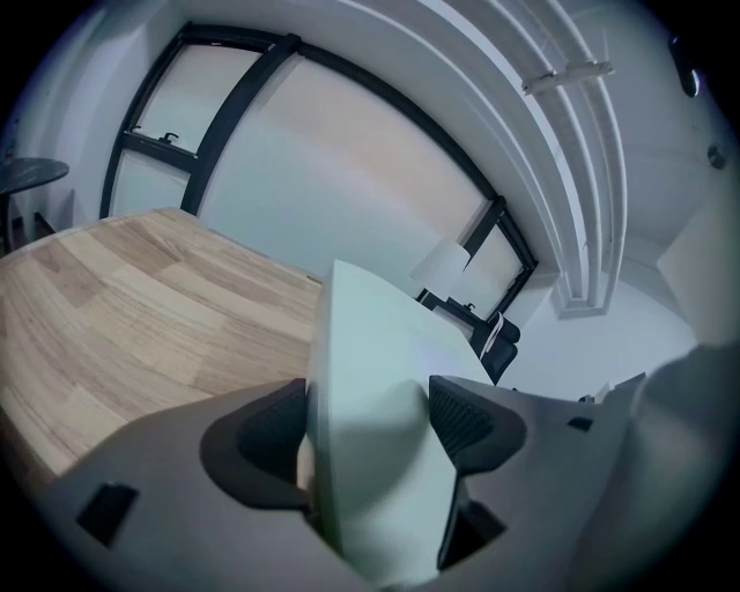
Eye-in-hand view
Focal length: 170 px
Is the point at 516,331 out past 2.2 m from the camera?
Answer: no
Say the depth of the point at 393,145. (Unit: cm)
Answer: roughly 77.3 cm
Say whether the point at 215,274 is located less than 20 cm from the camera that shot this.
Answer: no
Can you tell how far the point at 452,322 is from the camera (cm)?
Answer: roughly 139.4 cm
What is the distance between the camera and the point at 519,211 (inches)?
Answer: roughly 36.6 in
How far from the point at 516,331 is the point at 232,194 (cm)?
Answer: roughly 220.0 cm
